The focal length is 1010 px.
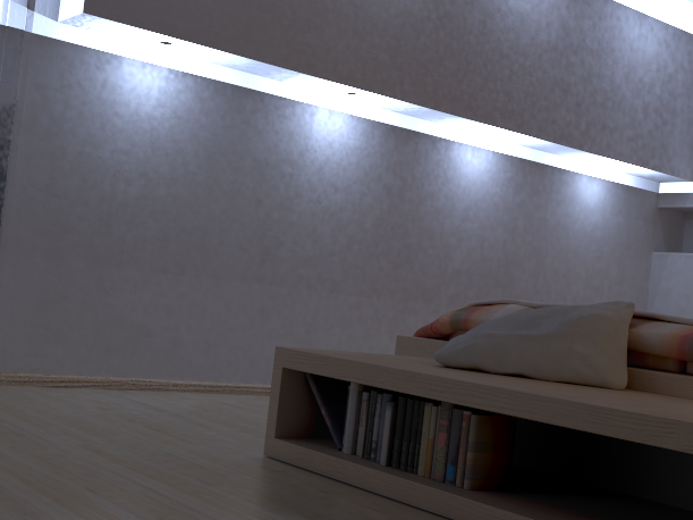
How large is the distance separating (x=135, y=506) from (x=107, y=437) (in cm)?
83

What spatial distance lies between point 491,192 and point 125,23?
7.52 ft

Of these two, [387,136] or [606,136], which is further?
[606,136]

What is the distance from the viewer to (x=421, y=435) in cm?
243

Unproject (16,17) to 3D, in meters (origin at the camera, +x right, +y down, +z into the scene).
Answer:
(-1.21, -0.89, 3.63)

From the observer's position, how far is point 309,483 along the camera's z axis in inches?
96.2

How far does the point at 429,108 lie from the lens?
15.3 feet

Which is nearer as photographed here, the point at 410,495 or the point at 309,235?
the point at 410,495

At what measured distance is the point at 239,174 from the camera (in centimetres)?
428

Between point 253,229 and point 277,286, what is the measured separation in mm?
281

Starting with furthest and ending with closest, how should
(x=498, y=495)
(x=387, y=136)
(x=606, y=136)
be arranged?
(x=606, y=136) > (x=387, y=136) > (x=498, y=495)

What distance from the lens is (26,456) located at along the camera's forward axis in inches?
92.0

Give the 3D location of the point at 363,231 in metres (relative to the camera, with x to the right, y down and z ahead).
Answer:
(0.08, -0.14, 4.73)

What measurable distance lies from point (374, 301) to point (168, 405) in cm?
144

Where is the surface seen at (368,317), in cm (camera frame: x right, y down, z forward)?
(10, 27, 477)

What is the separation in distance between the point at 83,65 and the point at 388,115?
156 centimetres

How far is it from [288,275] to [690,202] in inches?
109

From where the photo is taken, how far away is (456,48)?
4.76 metres

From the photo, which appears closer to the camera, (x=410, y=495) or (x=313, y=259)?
(x=410, y=495)

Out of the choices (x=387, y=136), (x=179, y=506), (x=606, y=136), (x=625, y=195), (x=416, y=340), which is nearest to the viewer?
(x=179, y=506)

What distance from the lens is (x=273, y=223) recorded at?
4403 millimetres

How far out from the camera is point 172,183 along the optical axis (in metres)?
4.08

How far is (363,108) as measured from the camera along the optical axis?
470 cm
